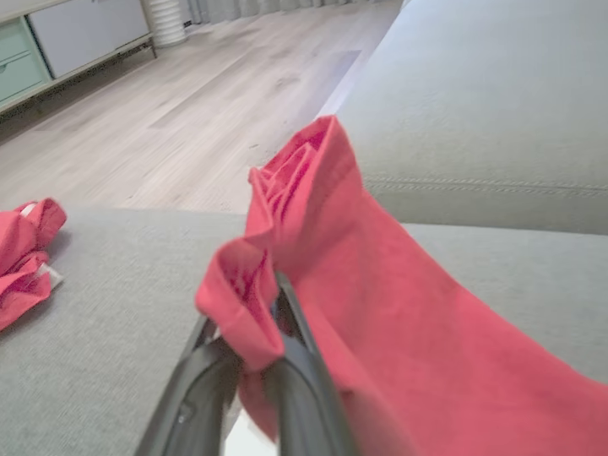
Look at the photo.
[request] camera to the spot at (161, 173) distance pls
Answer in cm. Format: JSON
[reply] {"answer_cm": 134.3}
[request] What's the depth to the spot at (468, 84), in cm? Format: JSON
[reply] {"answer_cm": 59.2}
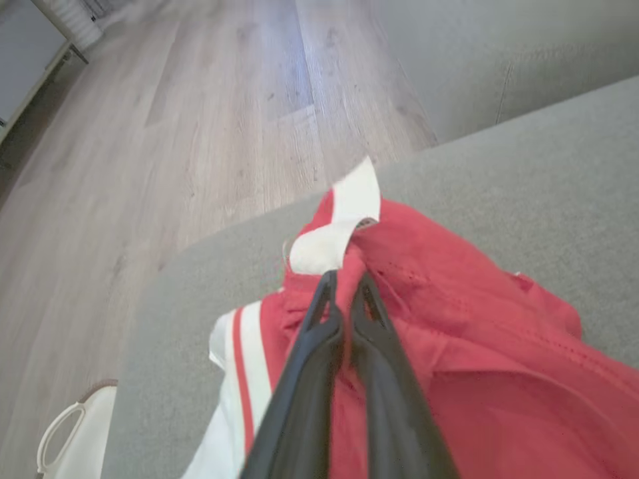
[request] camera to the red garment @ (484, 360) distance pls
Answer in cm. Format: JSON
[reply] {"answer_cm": 10.6}
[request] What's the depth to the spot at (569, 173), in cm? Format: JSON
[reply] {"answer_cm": 22.1}
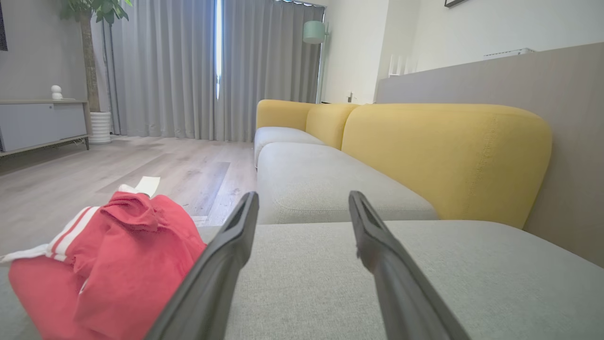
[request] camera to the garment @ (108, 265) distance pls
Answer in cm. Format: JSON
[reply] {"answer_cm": 18.3}
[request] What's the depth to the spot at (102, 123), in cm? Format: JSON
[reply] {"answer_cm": 252.6}
